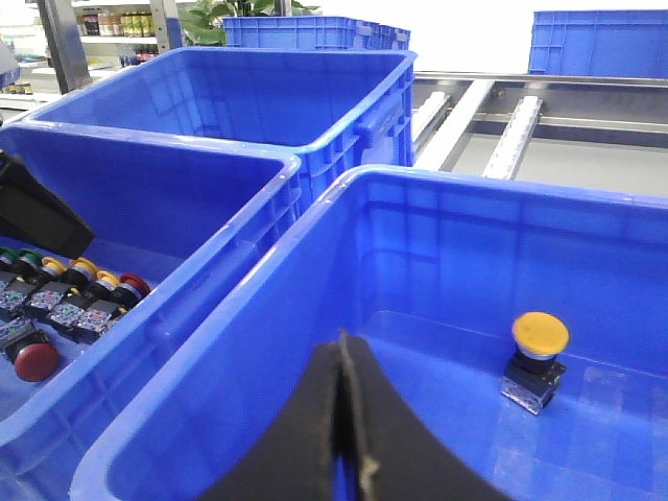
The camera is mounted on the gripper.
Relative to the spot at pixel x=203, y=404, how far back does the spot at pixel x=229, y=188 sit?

Around 20.9 cm

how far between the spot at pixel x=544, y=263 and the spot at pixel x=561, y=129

Around 60.3 cm

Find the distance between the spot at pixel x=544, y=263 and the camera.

Around 37.4 cm

